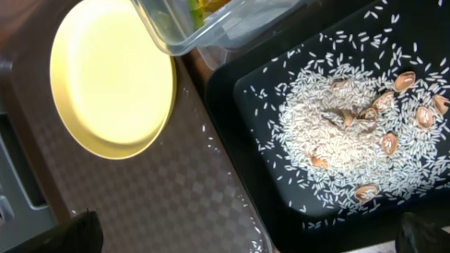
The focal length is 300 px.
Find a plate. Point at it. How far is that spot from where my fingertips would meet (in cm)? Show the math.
Where the fingertips would meet: at (244, 239), depth ≈ 9.5 cm
Plate: at (112, 71), depth ≈ 35.7 cm
Forward = object depth − fingertip depth = 35.7 − 9.5 = 26.2 cm
Right of the fingertips ≈ -15.9 cm
Down from the fingertips ≈ -10.3 cm
Total distance = √(forward² + right² + down²) = √(26.2² + (-15.9)² + (-10.3)²) = 32.3 cm
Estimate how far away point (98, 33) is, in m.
0.356
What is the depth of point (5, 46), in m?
0.420
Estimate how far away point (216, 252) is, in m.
0.341
